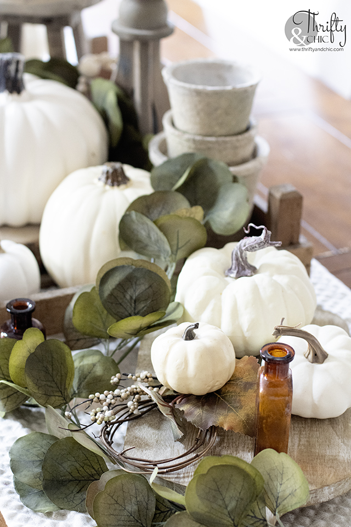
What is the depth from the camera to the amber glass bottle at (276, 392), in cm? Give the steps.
Opposite edges: (278, 342), (273, 449)
Physical size across the view ≈ 9.3 cm
Size in the image = √((278 - 273)² + (449 - 342)²) = 107 px
Focal length ≈ 1280 px
Depth = focal length · physical size / size in the image = 1280 · 9.3 / 107 = 111.3 cm
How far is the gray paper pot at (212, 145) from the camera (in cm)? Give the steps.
Opposite edges: (164, 132), (254, 148)
Physical size across the view ≈ 10.3 cm
Size in the image = √((254 - 164)² + (148 - 132)²) = 91 px
Depth = focal length · physical size / size in the image = 1280 · 10.3 / 91 = 144.9 cm
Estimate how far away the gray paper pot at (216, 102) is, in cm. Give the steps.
Opposite edges: (162, 76), (259, 76)
Physical size across the view ≈ 10.8 cm
Size in the image = 259 - 162 = 97 px
Depth = focal length · physical size / size in the image = 1280 · 10.8 / 97 = 142.5 cm
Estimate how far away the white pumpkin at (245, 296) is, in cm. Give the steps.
Opposite edges: (175, 299), (316, 299)
Physical size across the view ≈ 13.8 cm
Size in the image = 316 - 175 = 141 px
Depth = focal length · physical size / size in the image = 1280 · 13.8 / 141 = 125.3 cm
